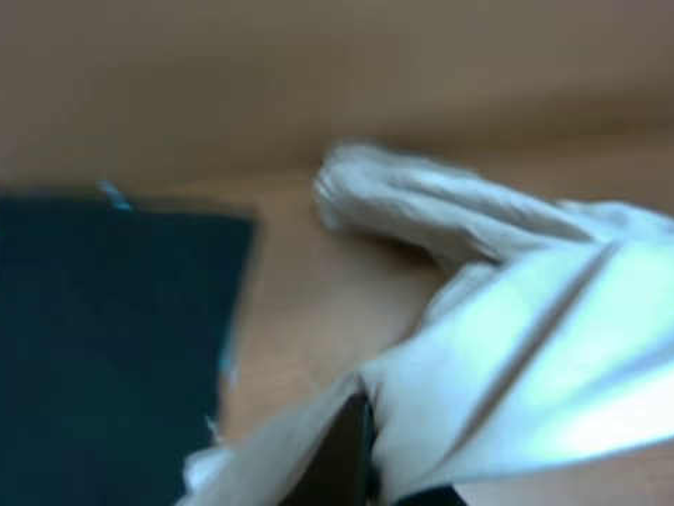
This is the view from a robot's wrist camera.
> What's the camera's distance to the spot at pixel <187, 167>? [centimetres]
62.2 cm.
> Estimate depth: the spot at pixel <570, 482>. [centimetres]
45.3 cm.
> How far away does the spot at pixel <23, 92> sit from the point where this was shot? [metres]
0.469 m.
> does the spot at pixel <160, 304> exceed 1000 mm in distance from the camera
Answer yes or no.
No.
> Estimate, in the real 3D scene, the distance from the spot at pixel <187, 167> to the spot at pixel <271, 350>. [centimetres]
26.9 cm.
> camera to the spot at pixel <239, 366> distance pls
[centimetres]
53.3 cm.
